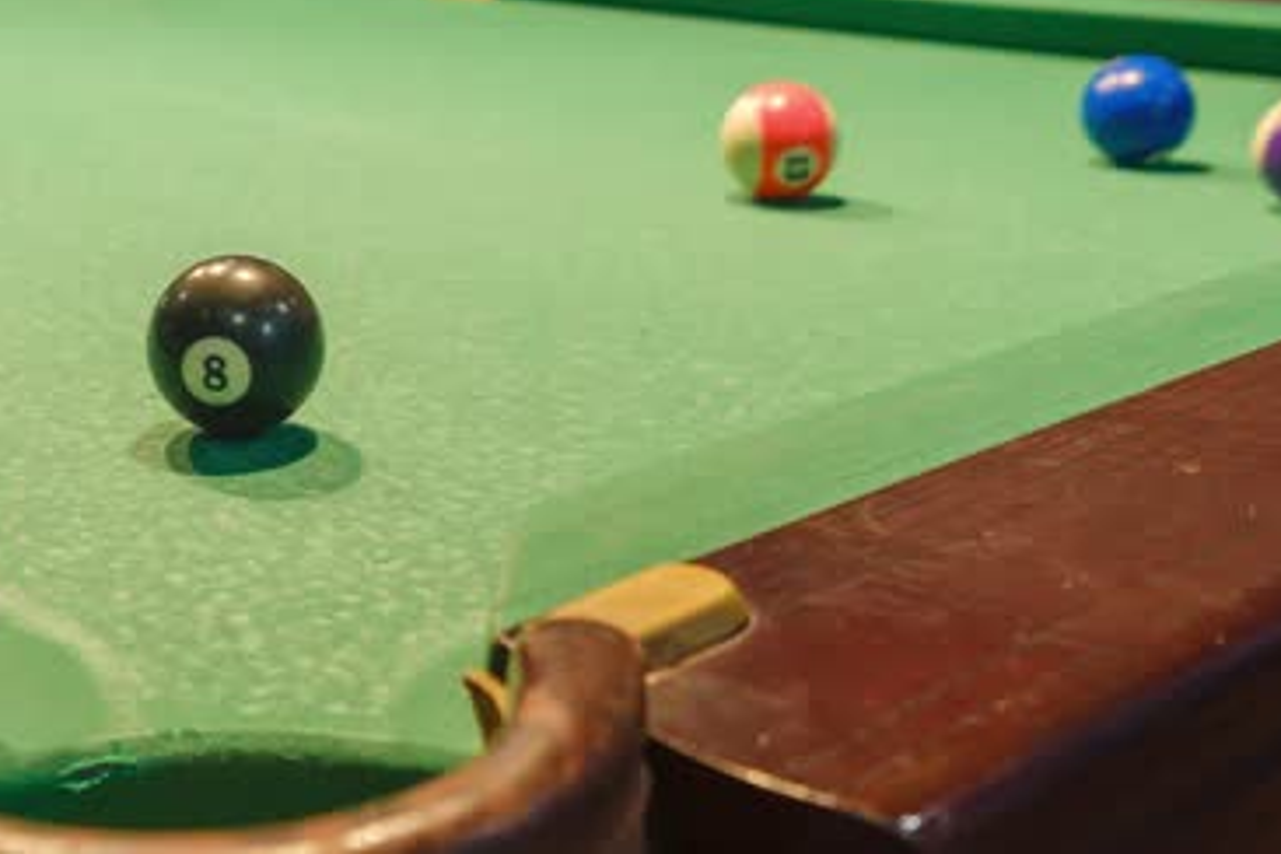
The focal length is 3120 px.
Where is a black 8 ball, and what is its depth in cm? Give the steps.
Position in the image: (236, 344)
Endpoints: (232, 435), (239, 257)
Size in the image = √((239 − 232)² + (435 − 257)²) = 178 px
Actual size ≈ 5.7 cm
Depth = focal length × actual size ÷ size in the image = 3120 × 5.7 ÷ 178 = 99.9 cm
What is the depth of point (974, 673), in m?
0.825
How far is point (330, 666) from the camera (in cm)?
87.5
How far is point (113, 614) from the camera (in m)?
0.900
